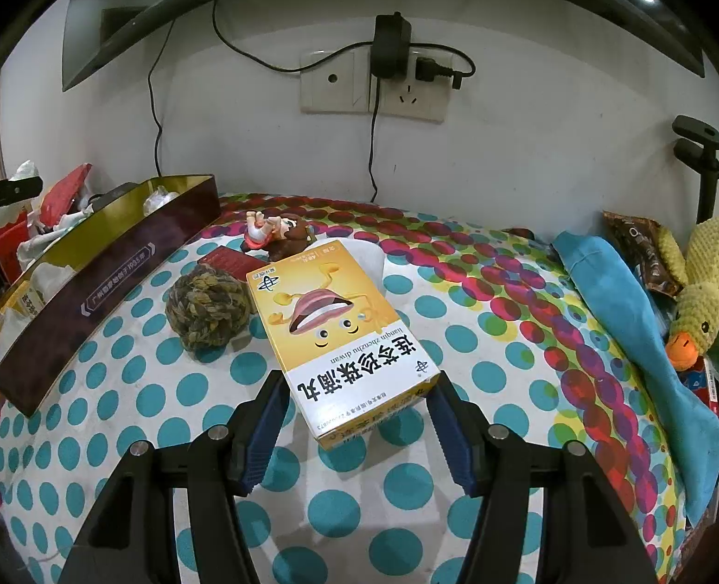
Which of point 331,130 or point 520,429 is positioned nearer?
point 520,429

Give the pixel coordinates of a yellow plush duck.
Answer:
(701, 304)

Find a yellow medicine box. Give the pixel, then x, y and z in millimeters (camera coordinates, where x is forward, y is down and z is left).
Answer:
[340, 332], at (108, 15, 7)

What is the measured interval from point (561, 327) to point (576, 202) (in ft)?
0.619

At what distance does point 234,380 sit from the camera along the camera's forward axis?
0.514 ft

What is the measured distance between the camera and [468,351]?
0.179m

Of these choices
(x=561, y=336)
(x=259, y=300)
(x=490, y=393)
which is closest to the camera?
(x=259, y=300)

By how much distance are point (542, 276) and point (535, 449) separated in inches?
9.44

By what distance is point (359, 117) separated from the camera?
289 mm

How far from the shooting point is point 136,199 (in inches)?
12.22

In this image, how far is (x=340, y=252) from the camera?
0.136m

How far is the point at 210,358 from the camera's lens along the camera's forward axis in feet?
0.549

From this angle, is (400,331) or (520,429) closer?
(400,331)

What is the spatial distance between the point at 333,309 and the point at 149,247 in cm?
23.3

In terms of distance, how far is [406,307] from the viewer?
0.211m

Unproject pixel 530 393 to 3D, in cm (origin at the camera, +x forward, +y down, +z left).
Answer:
(15.2, 6.5, -11.1)

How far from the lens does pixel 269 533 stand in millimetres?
91

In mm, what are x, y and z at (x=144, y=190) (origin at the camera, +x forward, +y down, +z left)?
(319, -157, 321)

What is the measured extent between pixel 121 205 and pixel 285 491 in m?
0.415

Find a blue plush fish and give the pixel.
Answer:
(636, 332)
